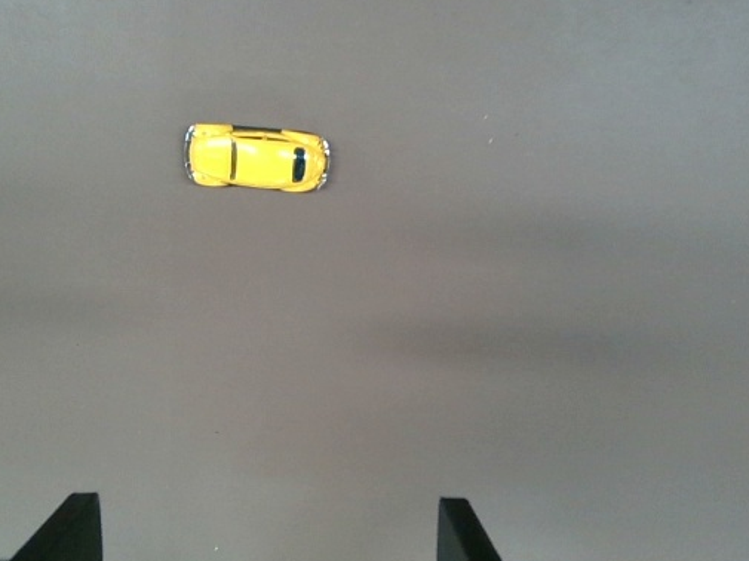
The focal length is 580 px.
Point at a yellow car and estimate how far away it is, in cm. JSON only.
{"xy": [243, 156], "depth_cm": 42.4}
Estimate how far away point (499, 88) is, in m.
0.44
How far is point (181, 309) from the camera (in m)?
0.50
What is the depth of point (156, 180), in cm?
46.7
